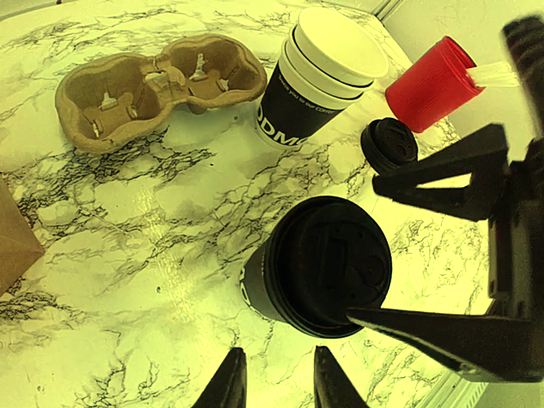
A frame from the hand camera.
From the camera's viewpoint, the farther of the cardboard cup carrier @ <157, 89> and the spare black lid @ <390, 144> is the spare black lid.
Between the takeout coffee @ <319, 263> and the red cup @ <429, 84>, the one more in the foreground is the takeout coffee.
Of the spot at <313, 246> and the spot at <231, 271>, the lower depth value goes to the spot at <313, 246>.
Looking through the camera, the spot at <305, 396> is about 9.4 inches away.
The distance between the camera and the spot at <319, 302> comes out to 5.6 inches.
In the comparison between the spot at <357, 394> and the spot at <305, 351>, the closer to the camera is the spot at <357, 394>.
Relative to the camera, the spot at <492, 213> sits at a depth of 5.4 inches.
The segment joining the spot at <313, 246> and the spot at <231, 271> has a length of 4.9 inches.
